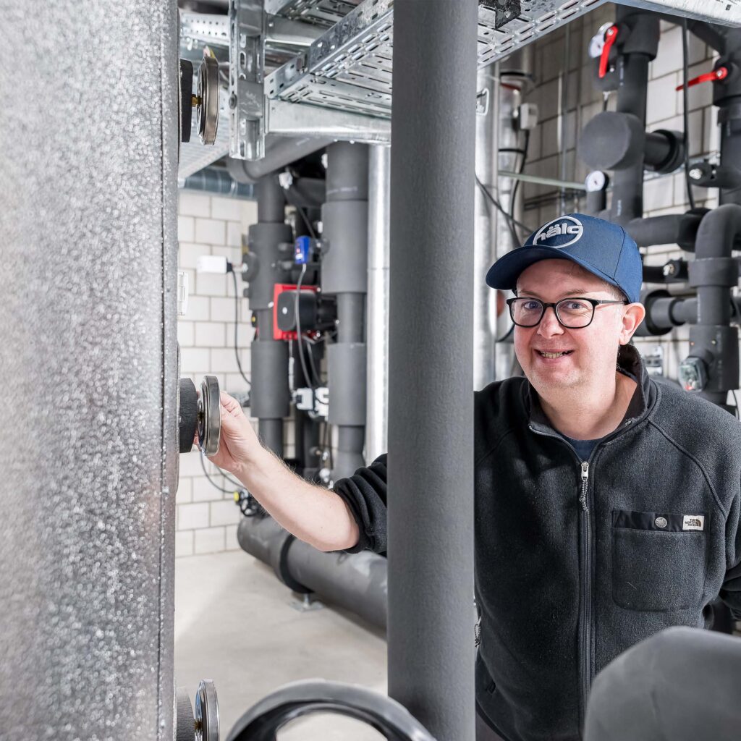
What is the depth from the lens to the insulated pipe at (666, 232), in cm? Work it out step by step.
Edge pixels: (625, 226), (706, 212)
Real size parallel to the image plane ~ 33.1 cm
Size in pixels = sqrt((706 - 625)**2 + (226 - 212)**2) = 82 px
Focal length ~ 750 px
Distance = focal length * real size / size in pixels = 750 * 33.1 / 82 = 302.7 cm
